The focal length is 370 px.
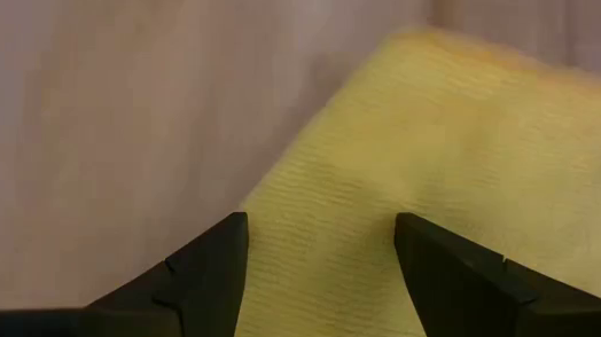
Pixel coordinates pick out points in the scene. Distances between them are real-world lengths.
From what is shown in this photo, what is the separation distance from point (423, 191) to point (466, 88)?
3.6cm

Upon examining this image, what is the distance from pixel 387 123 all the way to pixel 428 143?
0.046 ft

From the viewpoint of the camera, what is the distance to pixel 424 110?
117 millimetres

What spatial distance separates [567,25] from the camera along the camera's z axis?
129 millimetres

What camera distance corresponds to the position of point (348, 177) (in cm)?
11.4

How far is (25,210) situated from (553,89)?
7.00 inches

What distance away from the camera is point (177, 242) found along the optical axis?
0.396 ft

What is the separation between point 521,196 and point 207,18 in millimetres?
122

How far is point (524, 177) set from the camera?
0.366ft

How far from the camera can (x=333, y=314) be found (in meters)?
0.108

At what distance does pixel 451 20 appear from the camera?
13.2 cm

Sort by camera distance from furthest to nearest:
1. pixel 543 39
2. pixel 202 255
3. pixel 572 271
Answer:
pixel 543 39
pixel 572 271
pixel 202 255

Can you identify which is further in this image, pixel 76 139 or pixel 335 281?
pixel 76 139

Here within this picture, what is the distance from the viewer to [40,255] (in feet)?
0.400

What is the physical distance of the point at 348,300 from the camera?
0.355 ft

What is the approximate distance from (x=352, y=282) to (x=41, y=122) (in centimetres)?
12.1

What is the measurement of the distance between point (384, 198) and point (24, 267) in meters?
0.119

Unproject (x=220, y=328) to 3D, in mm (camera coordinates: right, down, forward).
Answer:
(-17, 34, 78)

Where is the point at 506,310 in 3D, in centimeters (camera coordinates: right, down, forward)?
(3.4, 2.3, 6.2)

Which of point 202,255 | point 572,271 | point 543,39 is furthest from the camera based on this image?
point 543,39

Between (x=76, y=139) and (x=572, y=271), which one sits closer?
(x=572, y=271)

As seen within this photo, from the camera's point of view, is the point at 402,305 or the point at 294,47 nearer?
the point at 402,305

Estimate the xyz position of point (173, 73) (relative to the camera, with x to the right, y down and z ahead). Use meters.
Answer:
(-0.045, -0.034, 0.133)
